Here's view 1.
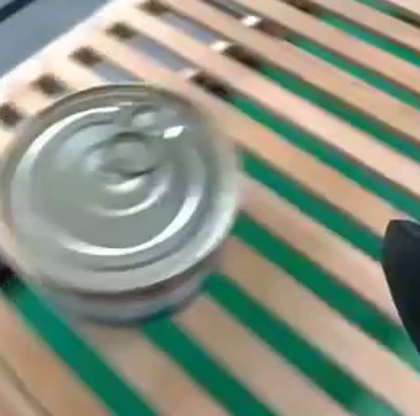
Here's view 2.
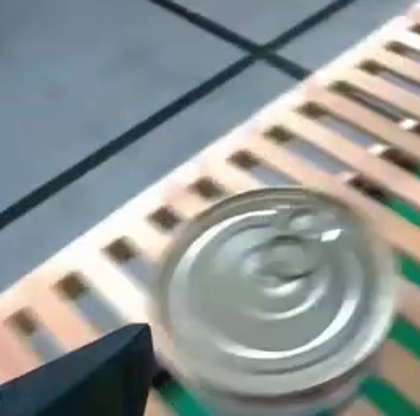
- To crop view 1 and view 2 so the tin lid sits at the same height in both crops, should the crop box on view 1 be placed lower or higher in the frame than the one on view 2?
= higher
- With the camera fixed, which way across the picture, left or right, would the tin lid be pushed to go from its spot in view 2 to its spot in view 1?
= left
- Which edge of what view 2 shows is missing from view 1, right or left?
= left
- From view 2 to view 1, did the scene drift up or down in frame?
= up
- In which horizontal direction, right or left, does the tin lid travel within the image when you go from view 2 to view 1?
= left
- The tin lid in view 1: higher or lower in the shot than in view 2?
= higher
